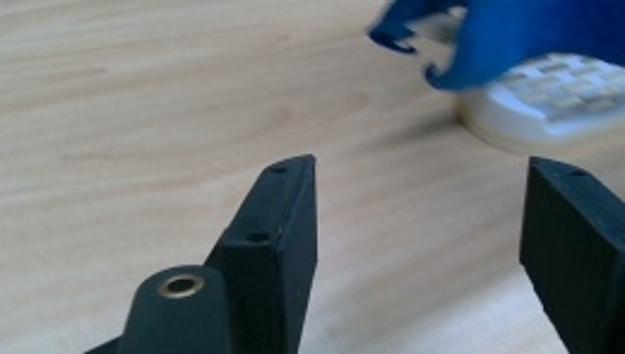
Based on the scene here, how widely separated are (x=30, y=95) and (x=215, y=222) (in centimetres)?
11.7

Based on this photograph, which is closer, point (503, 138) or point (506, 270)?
point (506, 270)

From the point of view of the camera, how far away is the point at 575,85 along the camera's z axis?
263 mm

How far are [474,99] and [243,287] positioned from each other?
198 millimetres

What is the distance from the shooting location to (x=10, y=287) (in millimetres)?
188

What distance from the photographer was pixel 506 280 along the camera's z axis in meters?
0.198

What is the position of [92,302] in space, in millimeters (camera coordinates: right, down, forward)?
(-74, 42, 185)

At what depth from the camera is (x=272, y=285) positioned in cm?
7.5

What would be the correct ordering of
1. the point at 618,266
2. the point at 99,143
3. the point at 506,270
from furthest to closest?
the point at 99,143, the point at 506,270, the point at 618,266

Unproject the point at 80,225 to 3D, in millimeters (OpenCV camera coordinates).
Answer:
(-86, 18, 207)

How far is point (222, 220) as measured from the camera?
0.211m

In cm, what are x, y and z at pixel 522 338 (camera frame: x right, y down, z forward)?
(7.6, 5.8, 18.1)

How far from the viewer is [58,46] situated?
283 mm

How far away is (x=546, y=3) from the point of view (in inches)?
7.52

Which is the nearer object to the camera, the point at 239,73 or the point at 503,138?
the point at 503,138

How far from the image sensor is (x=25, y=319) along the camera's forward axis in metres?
0.181

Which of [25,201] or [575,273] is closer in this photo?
[575,273]

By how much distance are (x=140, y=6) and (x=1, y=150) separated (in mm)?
126

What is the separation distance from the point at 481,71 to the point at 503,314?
93 mm

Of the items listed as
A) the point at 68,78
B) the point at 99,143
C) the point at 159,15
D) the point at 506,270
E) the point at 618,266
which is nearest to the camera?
the point at 618,266

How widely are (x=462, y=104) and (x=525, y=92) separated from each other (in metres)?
0.034

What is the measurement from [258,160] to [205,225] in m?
0.040

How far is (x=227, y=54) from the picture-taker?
0.288 metres
